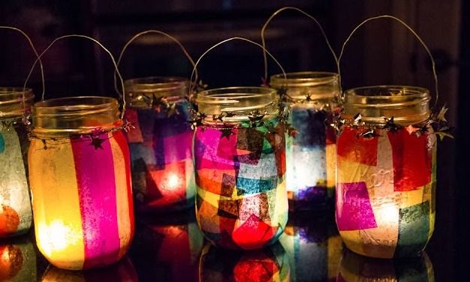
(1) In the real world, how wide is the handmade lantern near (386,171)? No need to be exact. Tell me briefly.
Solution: The handmade lantern near (386,171): about 8 centimeters.
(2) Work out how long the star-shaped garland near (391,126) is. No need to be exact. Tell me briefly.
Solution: Somewhere around 10 centimeters.
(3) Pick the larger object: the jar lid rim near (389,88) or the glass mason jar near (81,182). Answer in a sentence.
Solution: The glass mason jar wins.
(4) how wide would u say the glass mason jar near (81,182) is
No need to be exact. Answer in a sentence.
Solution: It measures about 8 centimeters.
